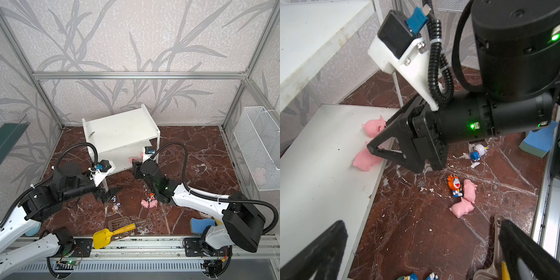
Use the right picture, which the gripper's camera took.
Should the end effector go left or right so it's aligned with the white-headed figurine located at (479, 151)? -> right
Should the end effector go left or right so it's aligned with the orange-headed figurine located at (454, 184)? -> right
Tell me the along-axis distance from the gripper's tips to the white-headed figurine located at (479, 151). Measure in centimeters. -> 29.7cm
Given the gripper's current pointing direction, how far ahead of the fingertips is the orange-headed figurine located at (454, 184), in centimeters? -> 22.4cm
